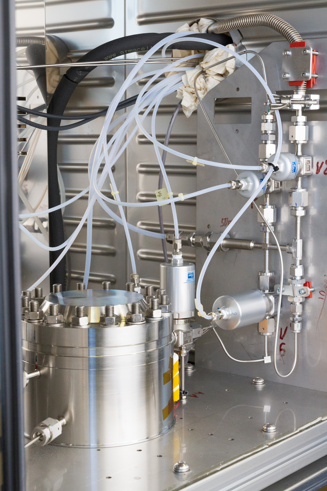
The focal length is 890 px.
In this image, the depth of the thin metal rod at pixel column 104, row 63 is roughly 105 cm.
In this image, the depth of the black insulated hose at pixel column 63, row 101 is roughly 115 cm.
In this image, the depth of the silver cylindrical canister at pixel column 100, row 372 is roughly 84 cm.
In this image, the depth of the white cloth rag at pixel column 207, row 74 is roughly 105 cm.
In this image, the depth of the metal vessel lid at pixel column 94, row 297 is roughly 89 cm.
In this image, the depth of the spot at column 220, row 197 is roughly 106 cm.
